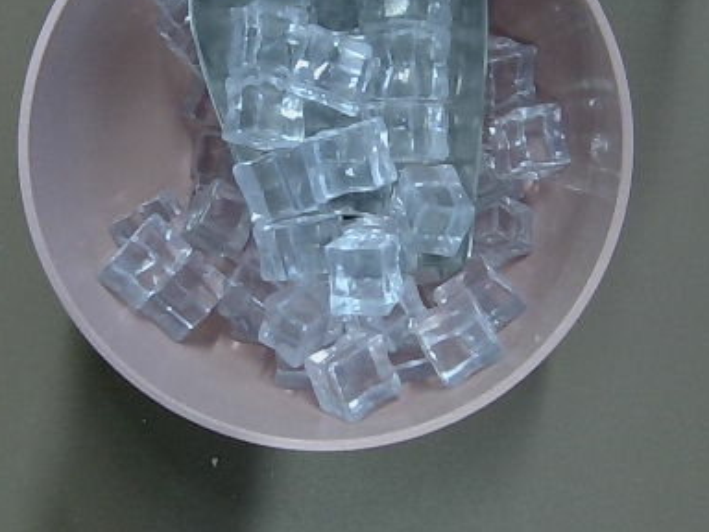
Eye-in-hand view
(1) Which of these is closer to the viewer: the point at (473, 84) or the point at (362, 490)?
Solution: point at (473, 84)
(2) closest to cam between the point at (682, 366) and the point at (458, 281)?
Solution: point at (458, 281)
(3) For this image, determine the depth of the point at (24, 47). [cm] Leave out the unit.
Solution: 37.6
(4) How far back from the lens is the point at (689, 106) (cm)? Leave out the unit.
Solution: 36.9
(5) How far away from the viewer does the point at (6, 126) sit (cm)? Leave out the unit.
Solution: 37.6
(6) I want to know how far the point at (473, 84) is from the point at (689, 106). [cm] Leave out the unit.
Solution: 13.5
